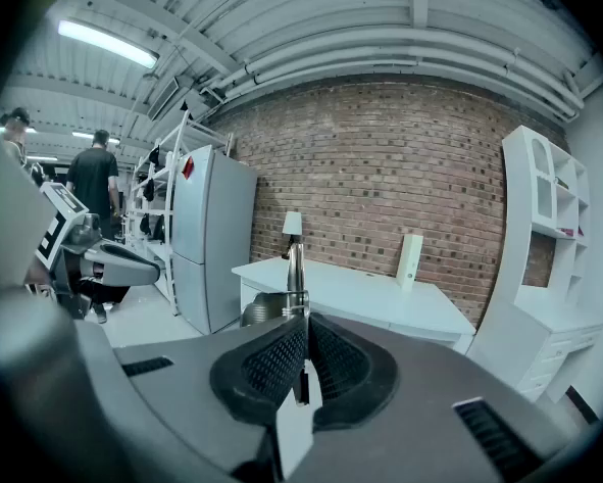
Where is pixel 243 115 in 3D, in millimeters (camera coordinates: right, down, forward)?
(-749, -1571, 1551)

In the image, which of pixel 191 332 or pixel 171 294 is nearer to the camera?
pixel 191 332

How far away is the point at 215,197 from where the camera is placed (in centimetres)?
104.5

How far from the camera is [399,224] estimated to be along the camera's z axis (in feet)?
3.22

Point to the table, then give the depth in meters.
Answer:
[357, 292], 0.748 meters

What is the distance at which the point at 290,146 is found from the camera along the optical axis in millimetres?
1300

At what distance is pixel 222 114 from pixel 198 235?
78.28 inches

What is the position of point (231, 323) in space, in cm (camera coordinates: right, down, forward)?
(-70.4, 81.2, 136.9)

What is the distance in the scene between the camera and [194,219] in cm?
100.1

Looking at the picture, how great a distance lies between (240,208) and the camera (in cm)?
128.0

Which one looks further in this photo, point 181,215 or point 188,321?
point 188,321

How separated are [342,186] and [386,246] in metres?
0.57

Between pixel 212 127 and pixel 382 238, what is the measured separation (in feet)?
8.84

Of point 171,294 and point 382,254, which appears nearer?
point 382,254

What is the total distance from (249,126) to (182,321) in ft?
7.29

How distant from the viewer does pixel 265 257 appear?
1.49 m

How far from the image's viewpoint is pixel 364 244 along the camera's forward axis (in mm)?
1096

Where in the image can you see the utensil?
[296, 271]

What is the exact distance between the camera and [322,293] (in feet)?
2.35
